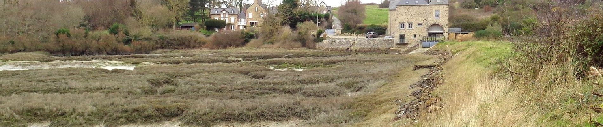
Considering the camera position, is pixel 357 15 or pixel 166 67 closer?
pixel 166 67

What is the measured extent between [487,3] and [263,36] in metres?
32.5

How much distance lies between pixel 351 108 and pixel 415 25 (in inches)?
1561

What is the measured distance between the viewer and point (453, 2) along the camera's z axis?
74.6 meters

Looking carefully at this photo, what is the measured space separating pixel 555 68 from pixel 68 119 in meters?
12.2

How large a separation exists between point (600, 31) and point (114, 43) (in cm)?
5235

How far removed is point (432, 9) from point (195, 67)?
30.5 m

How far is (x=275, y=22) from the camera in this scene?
61344mm

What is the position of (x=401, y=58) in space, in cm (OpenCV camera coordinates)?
(764, -38, 3403)

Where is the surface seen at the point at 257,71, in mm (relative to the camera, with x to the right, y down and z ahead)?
(-2594, 478, 26328)

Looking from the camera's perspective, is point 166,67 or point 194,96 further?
point 166,67

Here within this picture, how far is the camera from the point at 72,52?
49594 mm

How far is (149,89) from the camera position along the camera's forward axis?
18.0 m

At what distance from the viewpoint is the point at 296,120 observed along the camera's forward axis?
1235 centimetres

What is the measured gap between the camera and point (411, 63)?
27.5 meters

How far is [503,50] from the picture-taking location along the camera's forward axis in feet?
50.7

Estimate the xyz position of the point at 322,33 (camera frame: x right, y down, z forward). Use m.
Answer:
(2.67, -3.90, 57.34)

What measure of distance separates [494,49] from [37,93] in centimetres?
1750

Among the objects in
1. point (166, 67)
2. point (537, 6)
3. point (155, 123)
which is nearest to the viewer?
point (537, 6)

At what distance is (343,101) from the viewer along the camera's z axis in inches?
544

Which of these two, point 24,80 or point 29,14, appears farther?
point 29,14

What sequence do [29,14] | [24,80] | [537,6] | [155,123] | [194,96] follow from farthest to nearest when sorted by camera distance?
[29,14] > [24,80] > [194,96] > [155,123] > [537,6]

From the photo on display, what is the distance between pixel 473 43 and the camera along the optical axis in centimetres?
2861
